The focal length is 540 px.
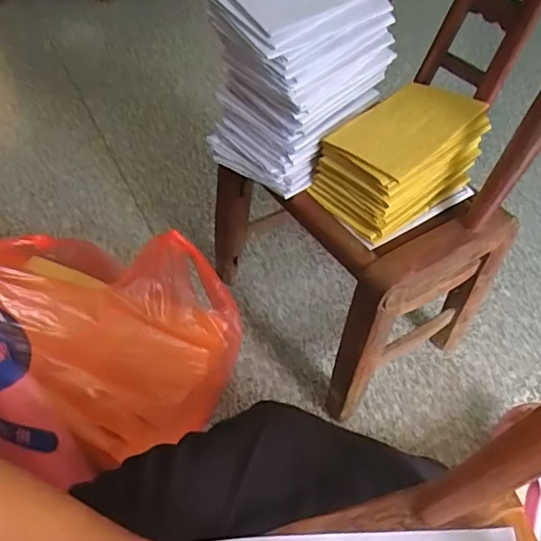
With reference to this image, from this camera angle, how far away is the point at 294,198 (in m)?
0.71

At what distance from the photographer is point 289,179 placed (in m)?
0.71

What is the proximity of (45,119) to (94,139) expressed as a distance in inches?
10.18

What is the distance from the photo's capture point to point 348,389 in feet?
2.52

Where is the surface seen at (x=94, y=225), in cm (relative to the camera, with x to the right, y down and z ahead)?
(-35.4, -9.2, 110.6)

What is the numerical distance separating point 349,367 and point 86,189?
0.73 m

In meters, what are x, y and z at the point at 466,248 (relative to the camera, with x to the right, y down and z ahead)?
(0.249, -0.028, 0.669)

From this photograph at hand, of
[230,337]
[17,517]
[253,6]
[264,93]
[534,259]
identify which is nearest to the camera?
[17,517]

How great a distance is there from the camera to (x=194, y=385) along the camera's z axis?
0.76m

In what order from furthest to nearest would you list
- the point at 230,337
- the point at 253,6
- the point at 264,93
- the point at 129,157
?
the point at 129,157, the point at 230,337, the point at 264,93, the point at 253,6

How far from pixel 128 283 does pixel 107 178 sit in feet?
1.60

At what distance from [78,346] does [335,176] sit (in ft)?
1.30

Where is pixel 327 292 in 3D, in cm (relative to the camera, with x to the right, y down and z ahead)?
(10.8, 4.1, 101.6)

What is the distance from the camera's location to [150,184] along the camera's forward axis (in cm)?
123.1

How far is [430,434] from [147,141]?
922mm

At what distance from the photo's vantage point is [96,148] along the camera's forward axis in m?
1.26

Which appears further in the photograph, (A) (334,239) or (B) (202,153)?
(B) (202,153)

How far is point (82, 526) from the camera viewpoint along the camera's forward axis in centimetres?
33.3

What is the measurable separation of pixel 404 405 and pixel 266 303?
31.5 centimetres

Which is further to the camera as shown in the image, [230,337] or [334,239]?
[230,337]

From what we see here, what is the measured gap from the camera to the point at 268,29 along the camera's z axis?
0.57 meters

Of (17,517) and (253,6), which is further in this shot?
(253,6)

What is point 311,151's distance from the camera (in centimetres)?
71.7
